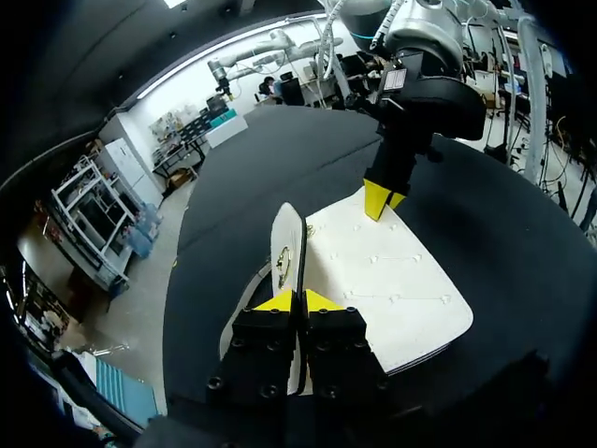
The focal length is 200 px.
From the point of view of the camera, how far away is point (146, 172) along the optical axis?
3721mm

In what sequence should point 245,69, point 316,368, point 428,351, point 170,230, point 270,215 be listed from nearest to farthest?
point 316,368 → point 428,351 → point 270,215 → point 245,69 → point 170,230

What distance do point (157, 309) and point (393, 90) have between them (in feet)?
7.36

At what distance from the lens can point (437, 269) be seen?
0.13 meters

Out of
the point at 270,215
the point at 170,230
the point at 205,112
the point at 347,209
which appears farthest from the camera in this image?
the point at 205,112

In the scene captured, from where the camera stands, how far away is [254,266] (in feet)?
0.98

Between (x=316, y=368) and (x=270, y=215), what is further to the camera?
(x=270, y=215)

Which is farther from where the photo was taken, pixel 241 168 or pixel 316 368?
pixel 241 168

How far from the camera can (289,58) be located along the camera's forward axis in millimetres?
1493

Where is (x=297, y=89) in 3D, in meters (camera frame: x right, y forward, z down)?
(-0.031, 3.795, -3.092)

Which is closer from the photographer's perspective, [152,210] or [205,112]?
[152,210]

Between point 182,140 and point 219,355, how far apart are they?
17.332 ft

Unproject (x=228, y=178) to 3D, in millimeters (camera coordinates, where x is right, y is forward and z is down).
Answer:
(-238, 635, -156)

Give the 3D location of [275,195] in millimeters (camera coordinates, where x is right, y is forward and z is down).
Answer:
(-50, 428, -63)

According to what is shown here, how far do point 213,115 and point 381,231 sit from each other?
5170mm

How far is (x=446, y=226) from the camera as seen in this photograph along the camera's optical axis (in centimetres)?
21.1

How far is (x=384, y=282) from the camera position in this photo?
0.15 metres

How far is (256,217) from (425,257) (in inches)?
12.54

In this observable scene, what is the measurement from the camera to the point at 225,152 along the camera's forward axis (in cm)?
96.0

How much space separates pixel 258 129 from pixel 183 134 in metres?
4.27

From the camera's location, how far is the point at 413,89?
0.13 metres

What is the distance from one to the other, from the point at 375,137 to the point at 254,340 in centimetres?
51.5

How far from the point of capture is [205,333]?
235mm
